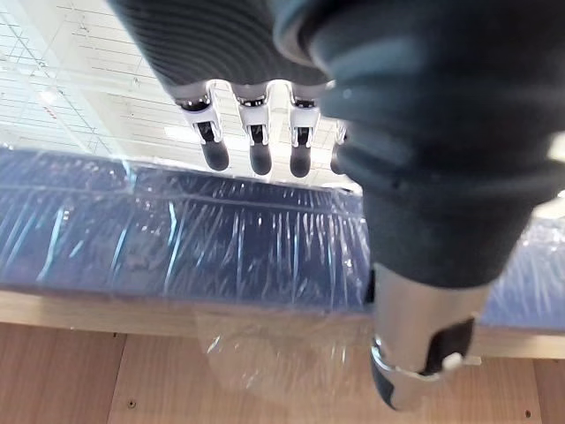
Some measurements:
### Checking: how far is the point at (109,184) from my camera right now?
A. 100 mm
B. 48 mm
A.

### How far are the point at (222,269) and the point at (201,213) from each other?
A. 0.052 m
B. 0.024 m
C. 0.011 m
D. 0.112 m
B.

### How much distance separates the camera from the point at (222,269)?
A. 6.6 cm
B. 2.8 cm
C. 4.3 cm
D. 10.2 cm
D.

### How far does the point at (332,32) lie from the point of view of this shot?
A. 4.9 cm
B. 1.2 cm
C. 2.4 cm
A.

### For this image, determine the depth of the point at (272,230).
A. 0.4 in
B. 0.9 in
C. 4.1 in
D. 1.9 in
C.

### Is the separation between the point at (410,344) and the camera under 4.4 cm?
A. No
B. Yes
A.

